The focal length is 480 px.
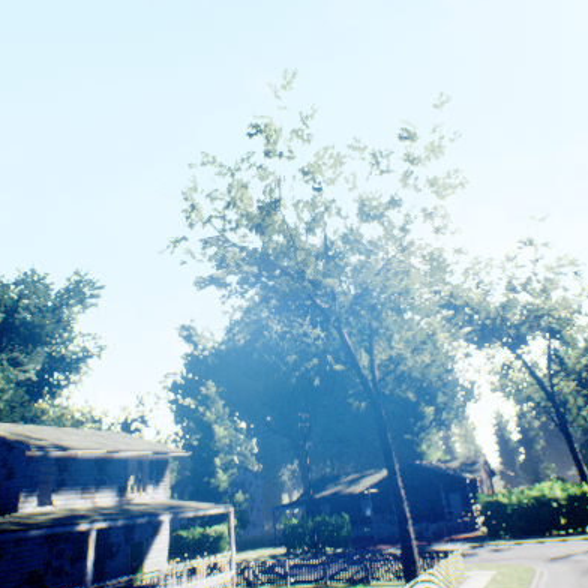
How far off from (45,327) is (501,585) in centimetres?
4067

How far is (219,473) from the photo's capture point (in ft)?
185

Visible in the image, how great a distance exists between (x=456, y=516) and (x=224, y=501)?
25.9 metres

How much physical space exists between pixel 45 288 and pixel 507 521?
156 ft

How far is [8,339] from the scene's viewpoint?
4578 cm

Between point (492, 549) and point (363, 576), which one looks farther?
point (492, 549)

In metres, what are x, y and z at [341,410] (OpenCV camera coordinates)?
(7.50, 17.97, 75.02)

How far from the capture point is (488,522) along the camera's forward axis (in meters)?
38.9

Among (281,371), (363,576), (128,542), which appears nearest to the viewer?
(363,576)

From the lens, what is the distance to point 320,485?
6015 centimetres

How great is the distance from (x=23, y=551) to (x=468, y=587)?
20.5 metres

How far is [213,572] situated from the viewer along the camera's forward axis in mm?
27122

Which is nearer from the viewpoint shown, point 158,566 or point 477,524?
point 158,566

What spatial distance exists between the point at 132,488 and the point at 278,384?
39.3 meters

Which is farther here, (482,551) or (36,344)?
(36,344)

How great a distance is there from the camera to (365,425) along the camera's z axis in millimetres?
74927

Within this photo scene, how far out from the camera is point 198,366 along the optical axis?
76.5 metres

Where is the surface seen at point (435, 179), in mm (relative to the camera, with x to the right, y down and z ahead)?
(6660, -5350, 21950)

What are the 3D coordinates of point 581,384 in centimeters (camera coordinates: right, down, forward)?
(3025, 953, 4980)

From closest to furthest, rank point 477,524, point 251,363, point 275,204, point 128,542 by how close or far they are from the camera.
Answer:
point 275,204, point 128,542, point 477,524, point 251,363

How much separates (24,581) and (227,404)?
55.8 metres

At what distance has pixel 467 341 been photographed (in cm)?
5242

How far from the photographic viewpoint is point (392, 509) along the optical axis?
53.2 metres
